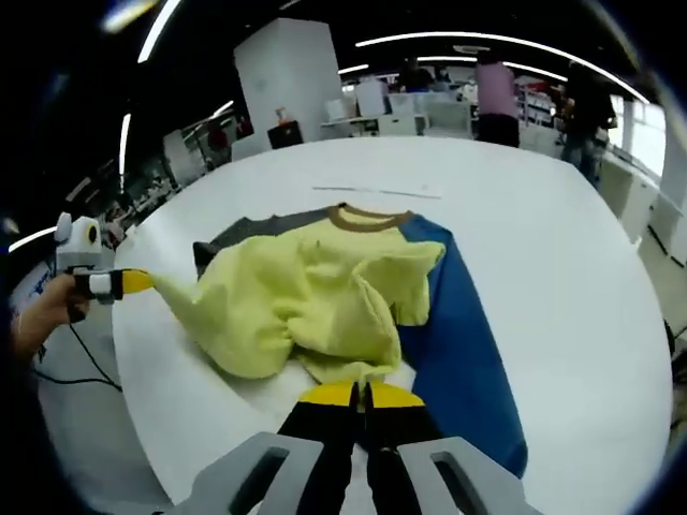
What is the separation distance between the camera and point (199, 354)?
0.209m

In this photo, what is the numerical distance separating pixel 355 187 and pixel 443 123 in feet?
6.267

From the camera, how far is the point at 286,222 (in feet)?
1.274

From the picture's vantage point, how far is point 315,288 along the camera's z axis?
0.203 m

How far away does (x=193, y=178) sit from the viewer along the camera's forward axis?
3.871 meters

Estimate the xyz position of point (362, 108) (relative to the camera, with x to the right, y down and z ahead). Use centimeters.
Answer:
(6.6, -173.4, 191.1)

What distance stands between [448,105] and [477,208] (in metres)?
1.968

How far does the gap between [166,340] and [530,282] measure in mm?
477

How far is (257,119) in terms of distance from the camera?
2319 mm

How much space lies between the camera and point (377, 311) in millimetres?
127

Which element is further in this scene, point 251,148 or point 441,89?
point 441,89

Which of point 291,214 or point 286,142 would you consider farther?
point 286,142

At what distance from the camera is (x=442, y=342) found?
17.3 centimetres

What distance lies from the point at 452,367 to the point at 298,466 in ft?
0.473

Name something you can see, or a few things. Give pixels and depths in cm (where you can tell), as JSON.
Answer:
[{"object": "brown collar", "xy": [344, 223], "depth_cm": 34.3}, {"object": "round white table", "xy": [558, 258]}]

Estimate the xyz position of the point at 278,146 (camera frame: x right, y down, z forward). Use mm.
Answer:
(-926, -1546, 2303)

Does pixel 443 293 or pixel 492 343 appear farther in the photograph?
pixel 443 293

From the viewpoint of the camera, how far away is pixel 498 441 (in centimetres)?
9.7
